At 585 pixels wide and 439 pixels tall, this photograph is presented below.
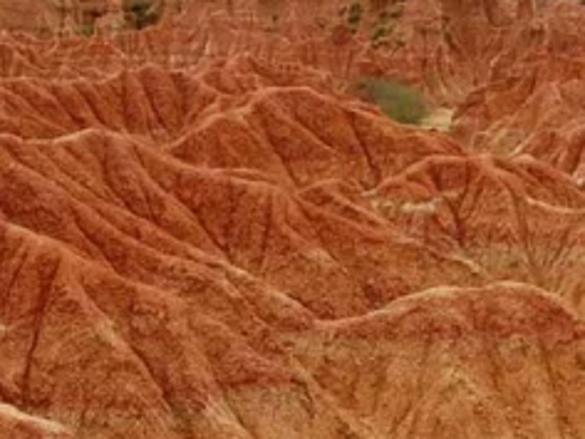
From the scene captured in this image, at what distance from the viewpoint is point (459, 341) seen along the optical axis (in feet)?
161

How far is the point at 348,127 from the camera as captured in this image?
240ft

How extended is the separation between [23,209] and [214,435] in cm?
1239

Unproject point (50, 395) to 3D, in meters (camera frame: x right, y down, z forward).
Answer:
(-6.65, 4.84, 44.10)

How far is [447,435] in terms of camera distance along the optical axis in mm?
47335

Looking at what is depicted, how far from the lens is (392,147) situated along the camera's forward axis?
71967mm

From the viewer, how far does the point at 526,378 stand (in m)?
48.9

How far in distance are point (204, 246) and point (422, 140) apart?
20022 millimetres

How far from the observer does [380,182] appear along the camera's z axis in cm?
6853

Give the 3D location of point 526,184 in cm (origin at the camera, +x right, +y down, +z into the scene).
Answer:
(951, -141, 6421)

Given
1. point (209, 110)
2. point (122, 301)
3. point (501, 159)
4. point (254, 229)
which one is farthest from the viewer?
point (209, 110)

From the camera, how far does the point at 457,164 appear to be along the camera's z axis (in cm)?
6444

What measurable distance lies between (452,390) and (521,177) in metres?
18.4

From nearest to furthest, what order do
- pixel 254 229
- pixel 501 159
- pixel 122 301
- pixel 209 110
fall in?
pixel 122 301
pixel 254 229
pixel 501 159
pixel 209 110

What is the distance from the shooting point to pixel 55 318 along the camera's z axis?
45.3 m

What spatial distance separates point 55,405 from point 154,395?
2.74 meters

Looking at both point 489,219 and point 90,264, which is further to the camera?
point 489,219

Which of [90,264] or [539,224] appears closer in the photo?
[90,264]

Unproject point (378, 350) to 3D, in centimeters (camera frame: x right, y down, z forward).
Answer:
(265, 405, 4913)

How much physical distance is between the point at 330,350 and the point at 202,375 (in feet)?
19.5

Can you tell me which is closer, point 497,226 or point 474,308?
point 474,308

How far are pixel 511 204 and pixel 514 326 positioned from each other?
43.0ft

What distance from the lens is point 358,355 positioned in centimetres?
4908
